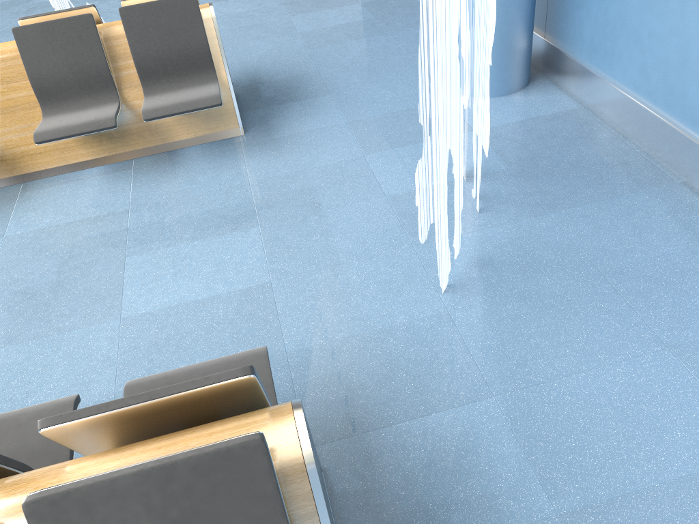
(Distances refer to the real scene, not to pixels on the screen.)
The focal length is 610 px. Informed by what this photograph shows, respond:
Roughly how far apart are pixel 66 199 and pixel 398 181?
6.87 ft

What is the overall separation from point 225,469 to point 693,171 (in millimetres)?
2922

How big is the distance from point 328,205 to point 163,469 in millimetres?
2359

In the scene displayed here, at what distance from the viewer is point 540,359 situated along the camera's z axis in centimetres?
243

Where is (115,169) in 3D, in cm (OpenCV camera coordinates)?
(-157, -62, 406)

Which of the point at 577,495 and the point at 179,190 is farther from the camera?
the point at 179,190

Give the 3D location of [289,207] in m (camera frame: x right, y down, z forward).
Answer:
(-0.35, -0.32, 3.48)

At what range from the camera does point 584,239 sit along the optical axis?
2964 millimetres

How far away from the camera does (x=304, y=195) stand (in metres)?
3.55

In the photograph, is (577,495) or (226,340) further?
(226,340)

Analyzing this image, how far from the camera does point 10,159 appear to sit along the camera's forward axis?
401cm

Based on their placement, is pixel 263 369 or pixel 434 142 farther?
pixel 434 142

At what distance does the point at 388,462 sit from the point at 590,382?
2.76 feet

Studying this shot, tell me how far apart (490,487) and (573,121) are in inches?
103

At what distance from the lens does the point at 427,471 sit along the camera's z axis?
2.12 m

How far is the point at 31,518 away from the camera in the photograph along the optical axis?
3.94 ft

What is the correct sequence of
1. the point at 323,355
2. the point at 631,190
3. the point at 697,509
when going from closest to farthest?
1. the point at 697,509
2. the point at 323,355
3. the point at 631,190

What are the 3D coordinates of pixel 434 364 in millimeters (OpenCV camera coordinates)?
(348, 418, 2480)

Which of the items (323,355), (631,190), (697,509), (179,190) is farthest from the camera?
(179,190)

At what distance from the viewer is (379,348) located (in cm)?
258

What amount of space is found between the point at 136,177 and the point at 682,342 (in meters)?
3.24

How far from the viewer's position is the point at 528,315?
262cm

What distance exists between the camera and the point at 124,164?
4091 millimetres
